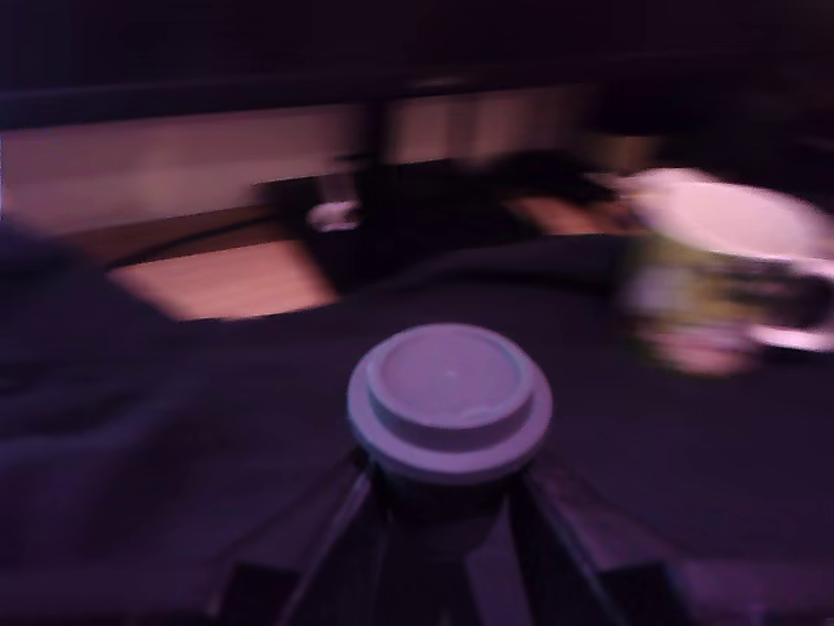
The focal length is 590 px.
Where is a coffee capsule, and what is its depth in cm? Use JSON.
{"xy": [451, 399], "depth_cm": 9.5}
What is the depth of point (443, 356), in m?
0.104
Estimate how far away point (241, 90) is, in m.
0.304
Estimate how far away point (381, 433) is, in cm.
9.5
